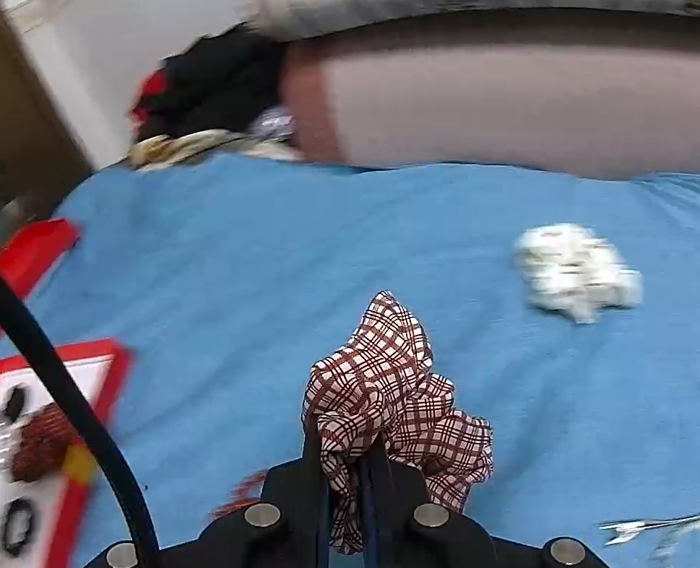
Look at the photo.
Q1. From this vantage point, how far off is the point at 513,514 in inches?
A1. 8.4 inches.

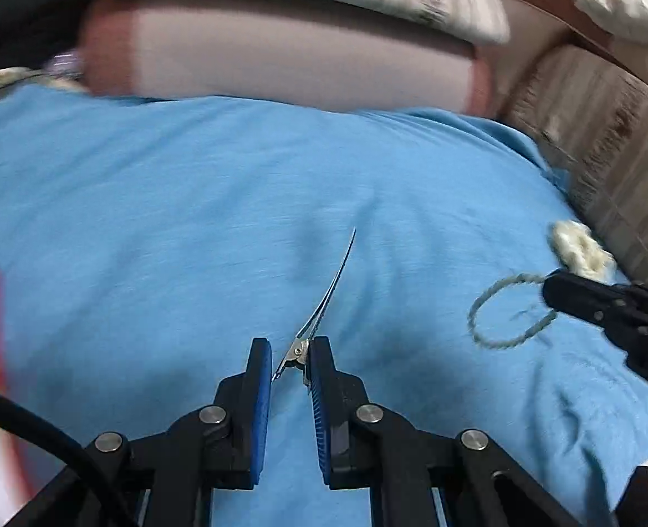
Q2. From this vantage point, how far off is the point at 292,270 in inches?
A2. 10.8 inches.

